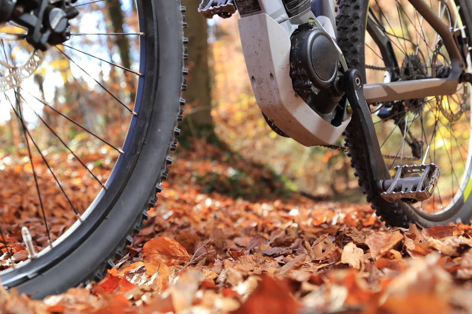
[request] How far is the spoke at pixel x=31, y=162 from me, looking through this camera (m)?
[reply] 0.753 m.
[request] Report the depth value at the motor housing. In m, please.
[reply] 0.868 m.
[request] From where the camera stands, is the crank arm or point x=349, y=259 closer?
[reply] Point x=349, y=259.
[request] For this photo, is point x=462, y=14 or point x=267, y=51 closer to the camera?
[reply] Point x=267, y=51.
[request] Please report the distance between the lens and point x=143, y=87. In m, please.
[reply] 0.812 m.
